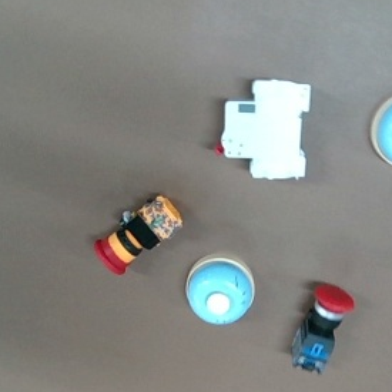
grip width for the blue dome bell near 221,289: 61 mm
